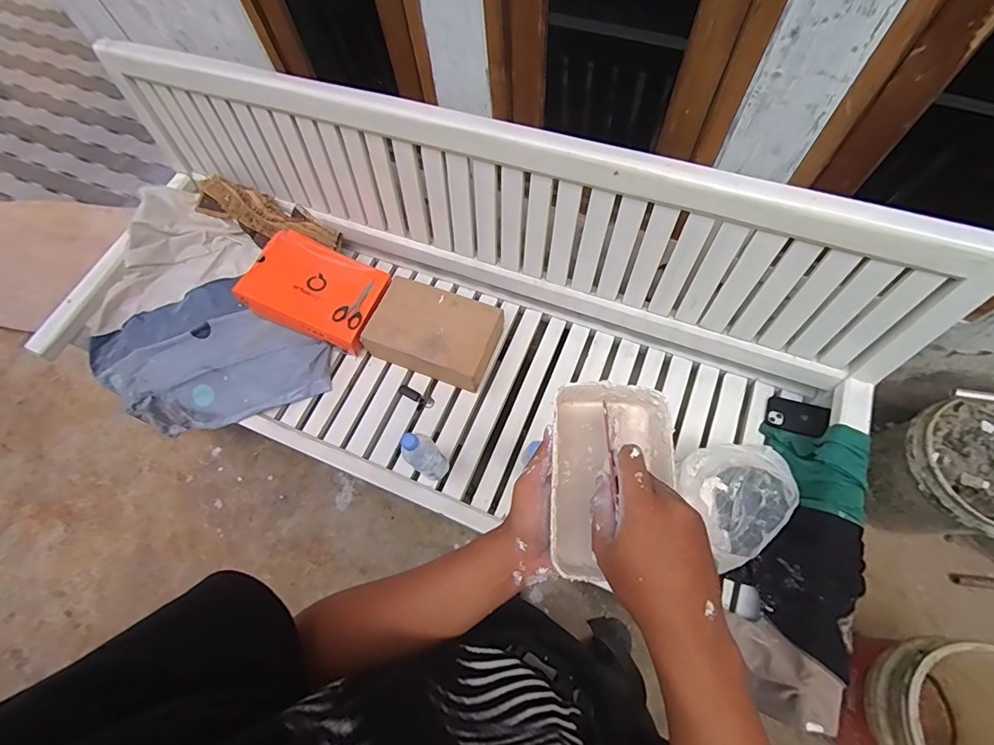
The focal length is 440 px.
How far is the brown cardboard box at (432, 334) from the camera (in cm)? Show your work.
Edges: (374, 310), (494, 354)
Actual size ≈ 32.7 cm
Size in the image = √((494 − 374)² + (354 − 310)²) = 128 px
Distance from the camera = focal length × actual size / size in the image = 440 × 32.7 / 128 = 112.4 cm
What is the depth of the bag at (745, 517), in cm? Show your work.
Edges: (699, 448), (755, 557)
Actual size ≈ 24.6 cm
Size in the image = √((755 − 699)² + (557 − 448)²) = 123 px
Distance from the camera = focal length × actual size / size in the image = 440 × 24.6 / 123 = 88.0 cm
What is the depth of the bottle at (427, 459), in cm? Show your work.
Edges: (402, 435), (446, 475)
Actual size ≈ 12.8 cm
Size in the image = √((446 − 402)² + (475 − 435)²) = 59 px
Distance from the camera = focal length × actual size / size in the image = 440 × 12.8 / 59 = 95.5 cm
